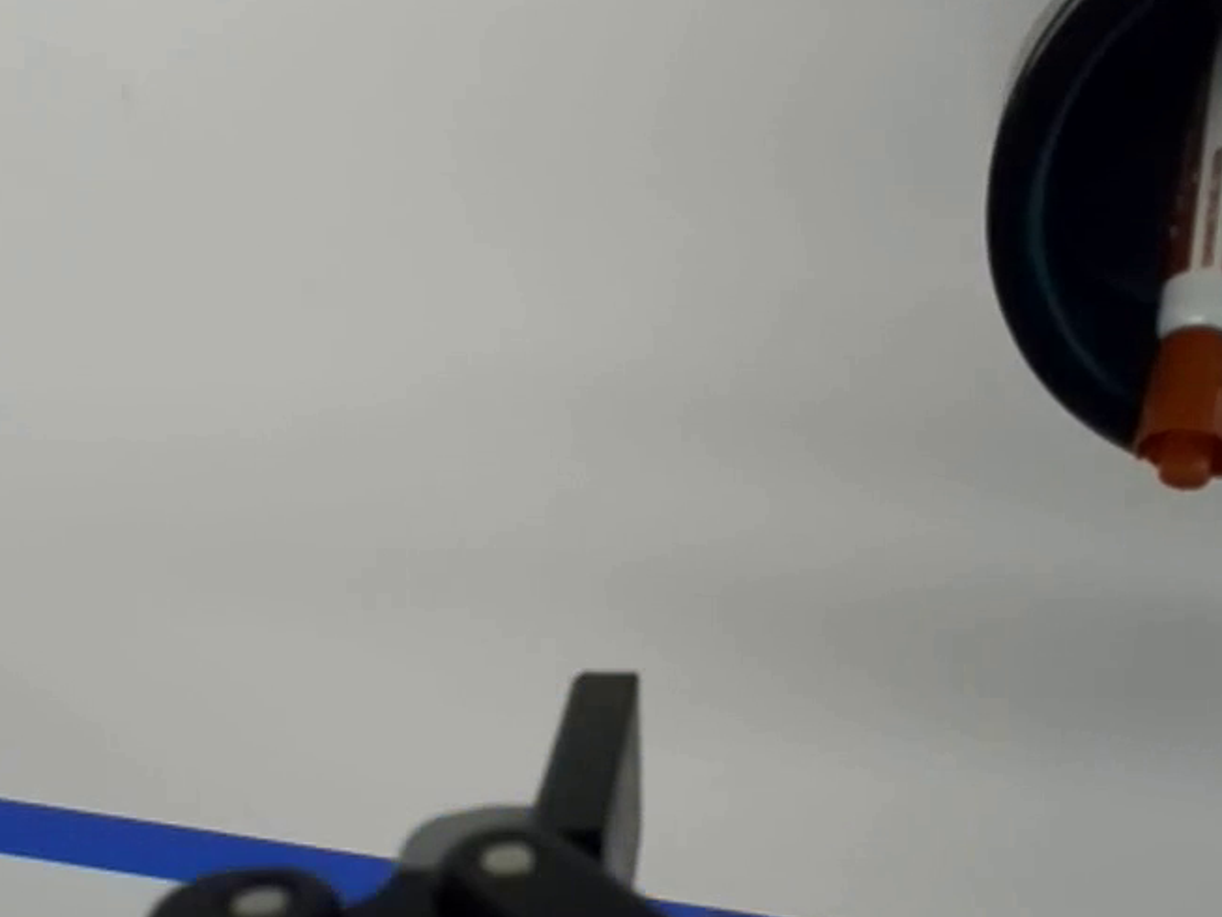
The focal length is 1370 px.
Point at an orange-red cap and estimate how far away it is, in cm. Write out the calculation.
Pixel: (1189, 435)
Edge pixels: (1188, 328), (1188, 489)
Apparent size = 489 − 328 = 161 px
True size ≈ 3.1 cm
Depth = focal length × true size ÷ apparent size = 1370 × 3.1 ÷ 161 = 26.4 cm
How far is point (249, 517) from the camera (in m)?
0.405
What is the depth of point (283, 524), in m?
0.404
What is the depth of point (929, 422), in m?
0.363
